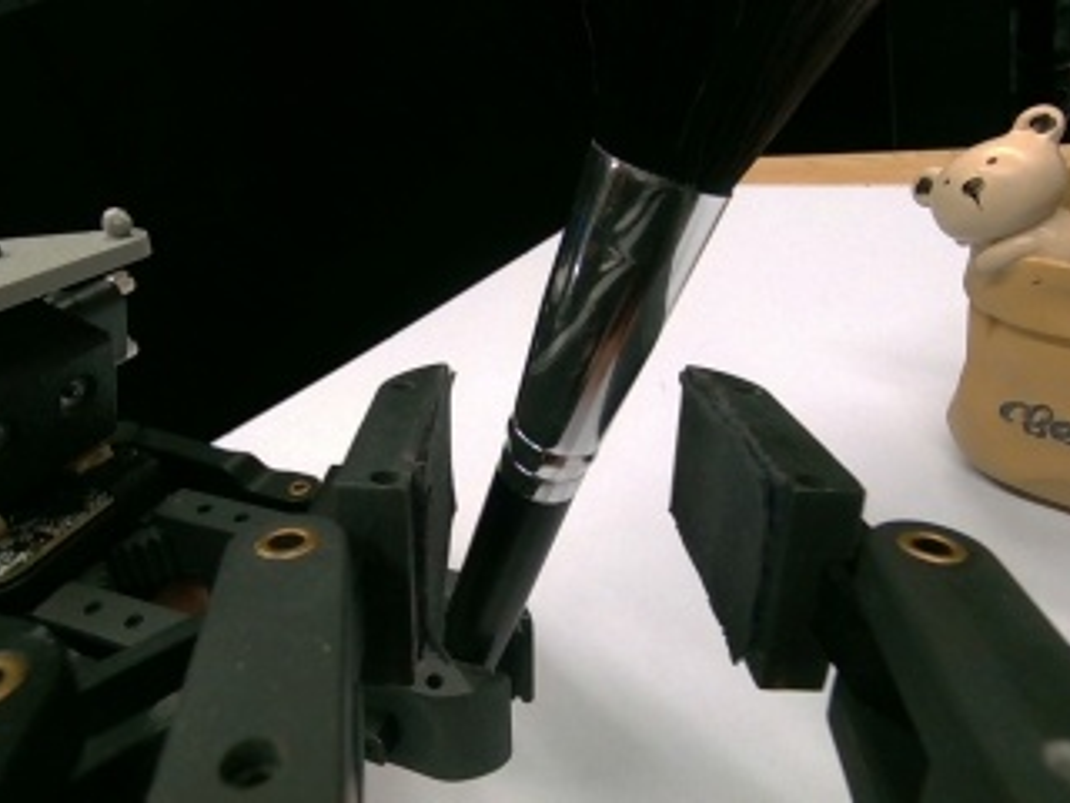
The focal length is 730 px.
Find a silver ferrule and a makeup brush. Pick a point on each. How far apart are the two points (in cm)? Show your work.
Silver ferrule: pixel (640, 225), depth ≈ 7.7 cm
Makeup brush: pixel (710, 65), depth ≈ 6.5 cm
Difference in the image plane ≈ 1.2 cm
Depth difference = 7.7 - 6.5 = 1.2 cm
Total distance = √(difference in the image plane² + depth difference²) = √(1.2² + 1.2²) = 1.7 cm
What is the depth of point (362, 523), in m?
0.071
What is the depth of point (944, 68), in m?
1.279
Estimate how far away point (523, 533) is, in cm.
10.4
